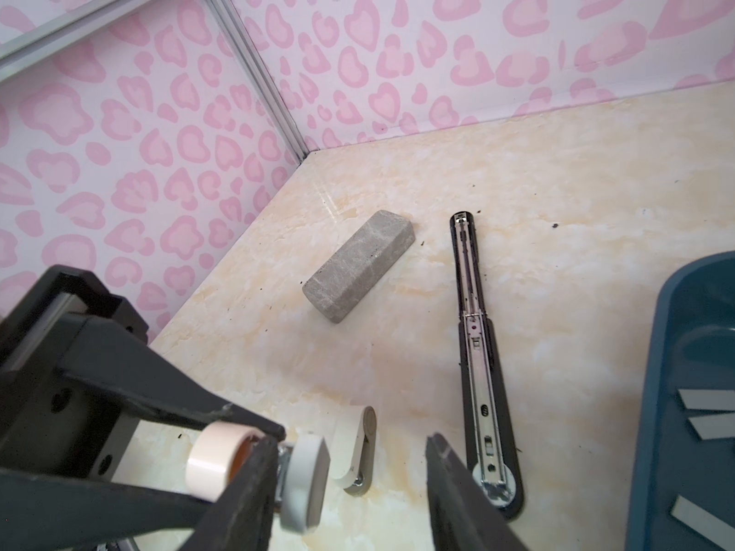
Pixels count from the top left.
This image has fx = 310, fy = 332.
What's nearer the camera in this picture, the tray near 661,344 or the grey block near 359,265? Answer: The tray.
the depth at the stapler near 480,362? Answer: Approximately 26.6 centimeters.
Along the viewing direction, how far away is the point at 656,376? Answer: Approximately 18.0 centimeters.
is the point at 488,396 more distant from the lens than the point at 515,67 Answer: No.
How much depth separates the point at 429,270 from the point at 106,124? Answer: Approximately 13.1 centimeters.
